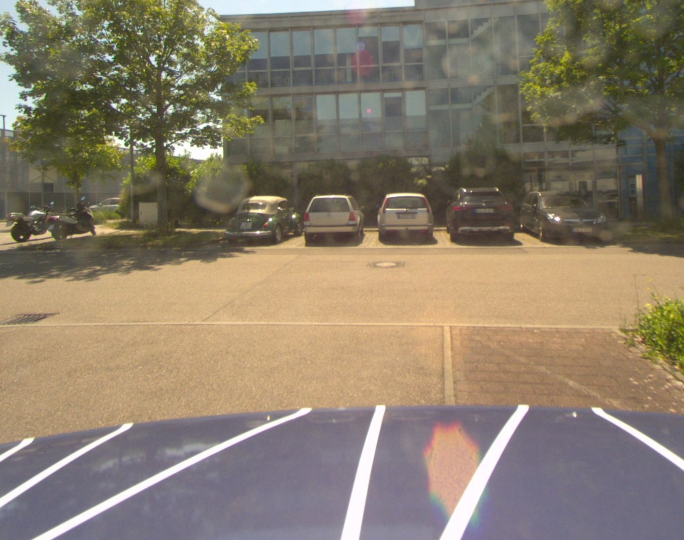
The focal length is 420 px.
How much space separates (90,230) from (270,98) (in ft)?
35.7

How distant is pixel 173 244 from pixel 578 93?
45.2ft

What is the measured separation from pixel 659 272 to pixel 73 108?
14804 mm

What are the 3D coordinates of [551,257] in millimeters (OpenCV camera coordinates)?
(5301, -307, 10266)

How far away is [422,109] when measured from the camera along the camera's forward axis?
832 inches

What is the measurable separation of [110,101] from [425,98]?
14.4m

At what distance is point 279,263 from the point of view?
10.4 meters

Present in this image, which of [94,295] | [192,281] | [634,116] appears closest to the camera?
[94,295]

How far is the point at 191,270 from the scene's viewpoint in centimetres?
992

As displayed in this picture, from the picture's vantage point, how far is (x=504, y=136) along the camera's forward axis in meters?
21.7

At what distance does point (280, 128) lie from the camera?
2213 cm

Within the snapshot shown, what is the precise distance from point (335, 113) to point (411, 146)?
14.7 feet

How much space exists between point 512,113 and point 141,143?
20.8 m

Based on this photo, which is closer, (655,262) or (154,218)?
(655,262)

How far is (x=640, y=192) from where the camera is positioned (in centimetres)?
1647

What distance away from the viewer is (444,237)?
48.4 feet

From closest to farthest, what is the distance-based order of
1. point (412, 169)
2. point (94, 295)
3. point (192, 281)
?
point (94, 295) → point (192, 281) → point (412, 169)

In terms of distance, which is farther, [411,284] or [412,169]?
[412,169]

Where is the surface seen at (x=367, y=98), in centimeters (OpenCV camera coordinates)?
(142, -916, 2140)

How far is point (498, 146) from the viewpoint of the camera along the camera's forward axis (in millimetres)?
20557

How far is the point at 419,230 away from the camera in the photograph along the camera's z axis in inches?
483

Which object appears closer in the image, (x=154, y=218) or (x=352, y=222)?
(x=352, y=222)

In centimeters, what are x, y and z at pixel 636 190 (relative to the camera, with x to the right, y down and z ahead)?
(1265, -328, 1661)
